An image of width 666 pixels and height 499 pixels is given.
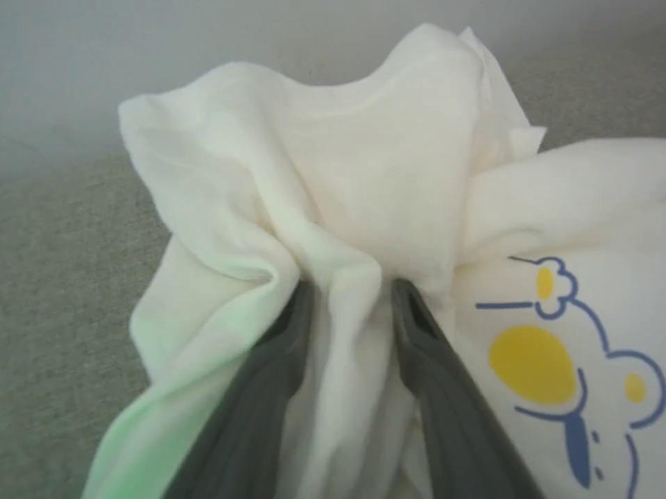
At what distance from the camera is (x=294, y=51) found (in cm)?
22.9

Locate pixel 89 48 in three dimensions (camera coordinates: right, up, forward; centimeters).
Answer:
(-14.0, 11.6, 20.0)

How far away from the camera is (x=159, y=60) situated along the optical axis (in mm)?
216

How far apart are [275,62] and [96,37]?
0.101 metres

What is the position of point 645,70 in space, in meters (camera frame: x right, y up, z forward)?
(0.181, 0.105, 0.174)

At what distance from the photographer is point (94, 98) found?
228mm

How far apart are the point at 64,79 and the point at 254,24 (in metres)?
0.120

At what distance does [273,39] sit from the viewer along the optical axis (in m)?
0.219

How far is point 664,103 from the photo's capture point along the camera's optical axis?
15.7 cm

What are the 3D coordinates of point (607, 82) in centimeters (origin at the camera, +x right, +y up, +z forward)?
(14.9, 9.1, 16.7)

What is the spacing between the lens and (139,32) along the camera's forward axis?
0.198m

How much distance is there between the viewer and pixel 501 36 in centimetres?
25.1

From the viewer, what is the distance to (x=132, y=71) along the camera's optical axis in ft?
0.714

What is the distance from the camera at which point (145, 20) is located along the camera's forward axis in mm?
193

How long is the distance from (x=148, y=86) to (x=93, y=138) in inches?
2.43
